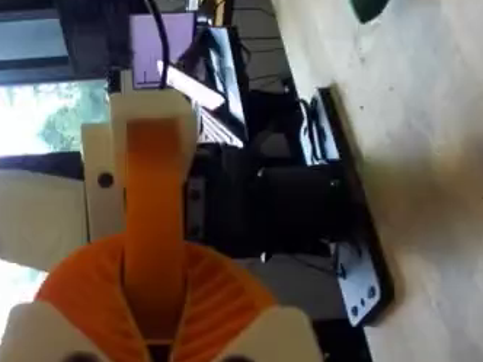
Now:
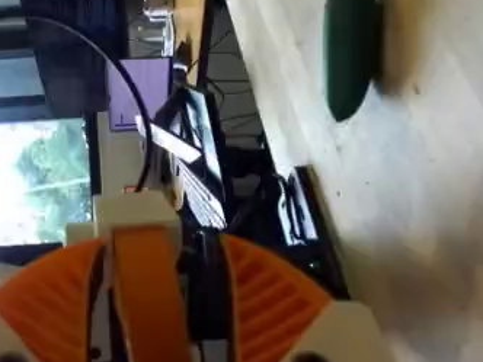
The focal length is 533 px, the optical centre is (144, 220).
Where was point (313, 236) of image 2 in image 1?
[334, 155]
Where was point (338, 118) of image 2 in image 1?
[362, 19]
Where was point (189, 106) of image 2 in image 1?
[213, 51]
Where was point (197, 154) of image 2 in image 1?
[220, 100]
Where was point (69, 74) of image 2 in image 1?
[91, 31]
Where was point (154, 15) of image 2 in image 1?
out of view
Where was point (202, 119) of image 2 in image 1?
[226, 60]
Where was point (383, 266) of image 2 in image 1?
[405, 174]
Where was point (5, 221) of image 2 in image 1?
hidden
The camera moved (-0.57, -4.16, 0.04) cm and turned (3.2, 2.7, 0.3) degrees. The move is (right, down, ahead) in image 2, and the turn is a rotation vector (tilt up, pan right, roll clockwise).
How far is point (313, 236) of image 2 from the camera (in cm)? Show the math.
In image 1: (334, 155)
Lens distortion: small
Without the rotation = (334, 155) rotated by (-3.2, -2.7, -0.3) degrees = (305, 185)
Disparity in y = 185 − 236 = -51 px
Pixels from centre = 185 − 220 = -35 px
Depth = (focal length × move down − pixels from centre × move ahead) / disparity = (533 × (-4.16) − (-35) × 0.04) / (-51) = (-2217.28 − (-1.4)) / (-51) = -2215.88 / (-51) = 43.4 cm
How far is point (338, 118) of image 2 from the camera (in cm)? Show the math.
In image 1: (362, 19)
Lens distortion: small
Without the rotation = (362, 19) rotated by (-3.2, -2.7, -0.3) degrees = (328, 54)
Disparity in y = 54 − 118 = -64 px
Pixels from centre = 54 − 220 = -166 px
Depth = (focal length × move down − pixels from centre × move ahead) / disparity = (533 × (-4.16) − (-166) × 0.04) / (-64) = (-2217.28 − (-6.64)) / (-64) = -2210.64 / (-64) = 34.5 cm
